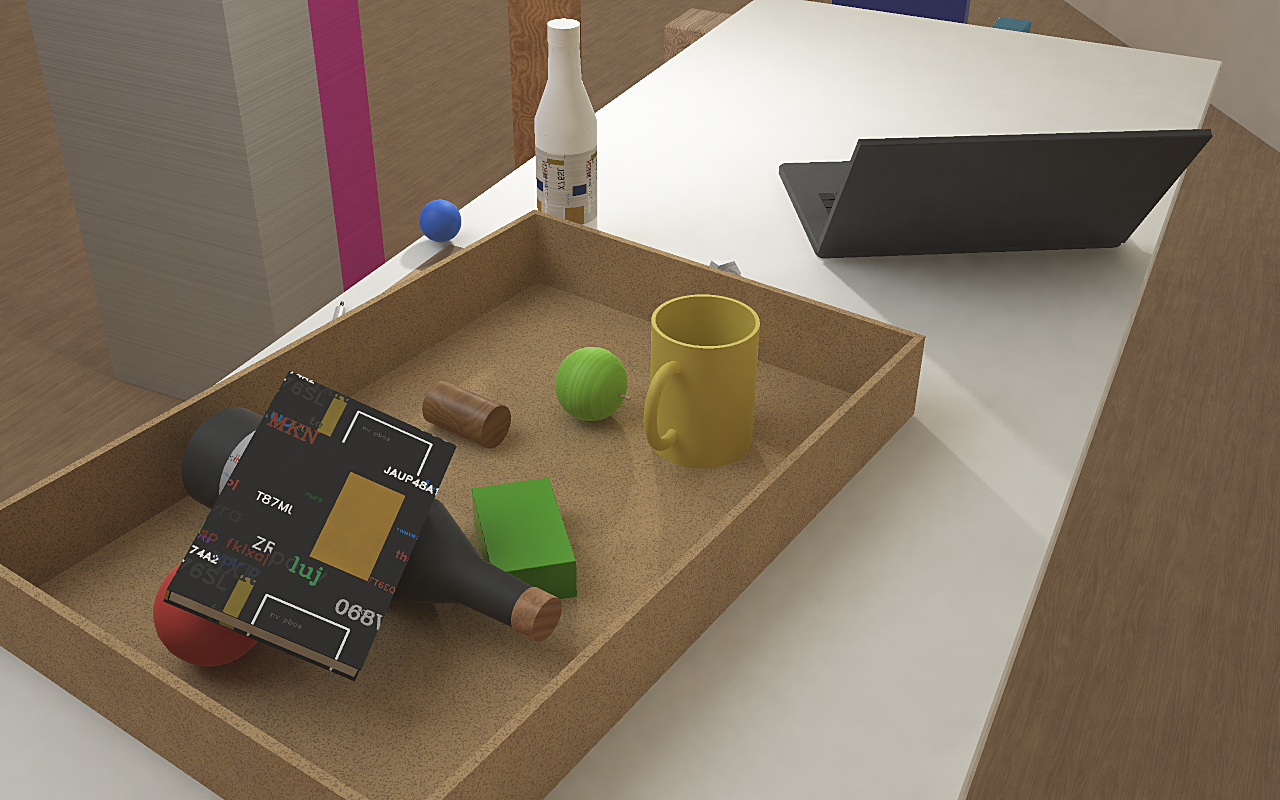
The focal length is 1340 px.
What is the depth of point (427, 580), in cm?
86.1
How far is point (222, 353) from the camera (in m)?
2.45
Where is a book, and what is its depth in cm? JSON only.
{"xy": [314, 527], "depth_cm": 82.3}
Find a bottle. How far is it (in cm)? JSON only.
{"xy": [566, 133], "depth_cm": 126.5}
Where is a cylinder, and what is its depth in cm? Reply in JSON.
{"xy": [466, 414], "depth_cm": 104.9}
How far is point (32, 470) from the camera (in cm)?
238.5
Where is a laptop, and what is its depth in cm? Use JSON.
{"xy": [987, 191], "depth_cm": 125.4}
